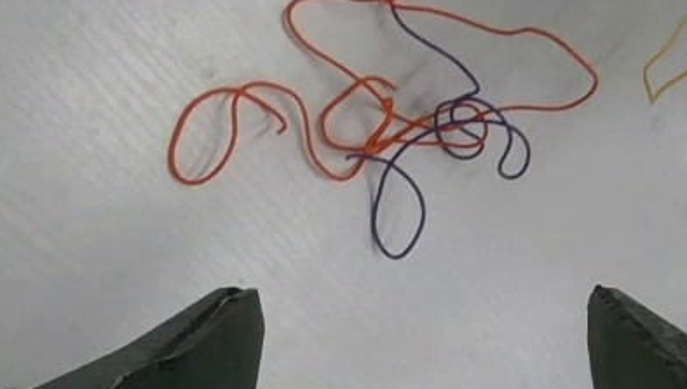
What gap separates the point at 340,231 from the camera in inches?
12.82

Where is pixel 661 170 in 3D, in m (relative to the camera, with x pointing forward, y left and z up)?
(0.415, -0.182, 0.014)

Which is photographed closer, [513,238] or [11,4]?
[11,4]

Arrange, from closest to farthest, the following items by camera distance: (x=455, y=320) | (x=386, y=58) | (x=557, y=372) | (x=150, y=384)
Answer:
(x=150, y=384)
(x=386, y=58)
(x=455, y=320)
(x=557, y=372)

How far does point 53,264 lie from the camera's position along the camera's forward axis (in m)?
0.28

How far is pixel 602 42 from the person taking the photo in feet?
1.27

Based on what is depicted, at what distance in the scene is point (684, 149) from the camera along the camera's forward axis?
42.2cm

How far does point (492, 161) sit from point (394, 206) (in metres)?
0.06

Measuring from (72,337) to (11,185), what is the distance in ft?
0.19

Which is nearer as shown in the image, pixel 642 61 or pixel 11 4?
pixel 11 4

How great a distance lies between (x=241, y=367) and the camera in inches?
5.44

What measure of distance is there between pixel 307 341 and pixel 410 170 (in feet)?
0.29

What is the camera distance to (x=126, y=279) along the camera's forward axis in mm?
288

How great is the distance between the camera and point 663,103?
0.41 meters

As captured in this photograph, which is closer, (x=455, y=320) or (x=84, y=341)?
(x=84, y=341)

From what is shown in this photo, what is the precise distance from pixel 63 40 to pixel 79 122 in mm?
28

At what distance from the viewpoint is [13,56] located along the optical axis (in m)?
0.27

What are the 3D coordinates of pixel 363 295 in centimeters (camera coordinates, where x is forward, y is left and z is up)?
(33.4, -1.0, -4.5)

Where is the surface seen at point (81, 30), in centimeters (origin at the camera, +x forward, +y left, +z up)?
(27.5, 9.0, 5.7)

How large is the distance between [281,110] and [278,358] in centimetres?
10.2

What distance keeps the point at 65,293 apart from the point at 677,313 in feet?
1.10

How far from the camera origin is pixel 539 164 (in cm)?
37.2

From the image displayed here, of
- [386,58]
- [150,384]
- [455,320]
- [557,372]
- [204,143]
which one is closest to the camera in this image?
[150,384]
